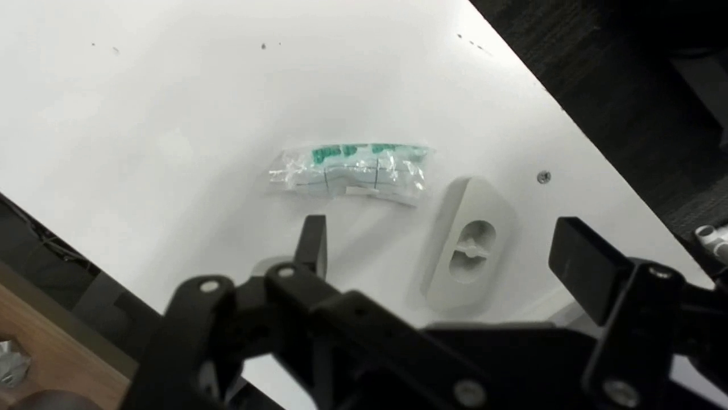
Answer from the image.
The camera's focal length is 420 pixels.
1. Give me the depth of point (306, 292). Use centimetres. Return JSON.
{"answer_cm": 10.5}
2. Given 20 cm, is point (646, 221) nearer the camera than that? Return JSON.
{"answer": false}
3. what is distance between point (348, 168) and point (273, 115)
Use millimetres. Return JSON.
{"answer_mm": 55}
